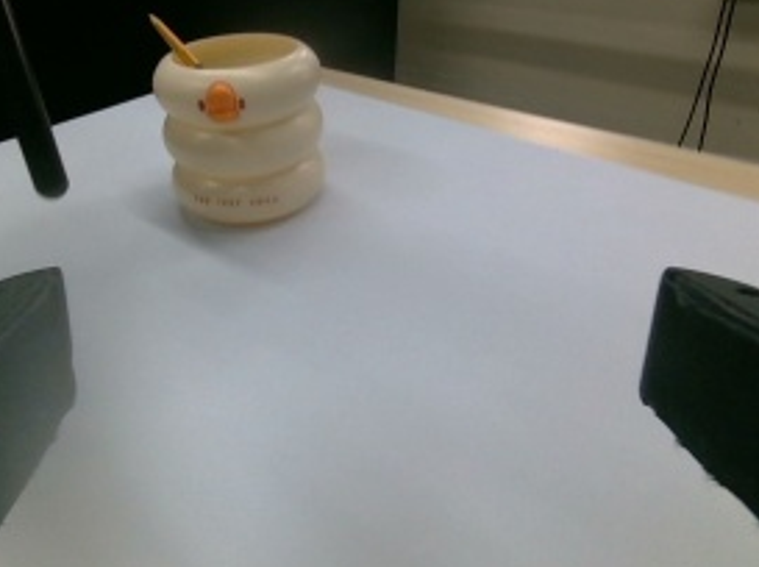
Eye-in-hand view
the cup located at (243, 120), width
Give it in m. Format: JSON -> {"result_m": 0.094}
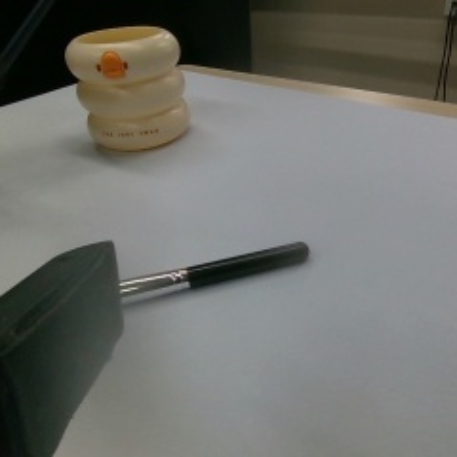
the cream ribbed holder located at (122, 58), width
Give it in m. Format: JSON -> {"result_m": 0.094}
